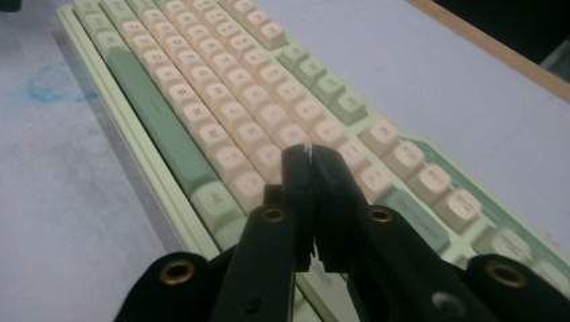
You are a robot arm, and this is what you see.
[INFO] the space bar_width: 1.8 cm.
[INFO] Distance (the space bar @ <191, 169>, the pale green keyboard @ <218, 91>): 5.8 cm.
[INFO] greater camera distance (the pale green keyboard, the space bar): The pale green keyboard.
